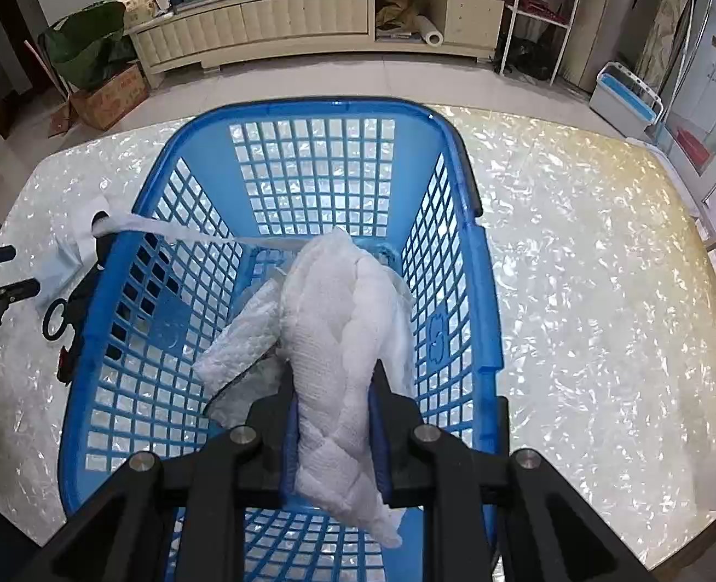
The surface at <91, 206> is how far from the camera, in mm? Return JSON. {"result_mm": 299}
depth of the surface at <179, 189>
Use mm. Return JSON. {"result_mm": 183}
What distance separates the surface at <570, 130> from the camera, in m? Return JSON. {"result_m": 0.390}
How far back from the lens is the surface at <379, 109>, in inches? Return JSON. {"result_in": 7.3}
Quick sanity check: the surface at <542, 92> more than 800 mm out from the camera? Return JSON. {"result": true}
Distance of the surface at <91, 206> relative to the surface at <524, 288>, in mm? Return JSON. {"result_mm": 476}
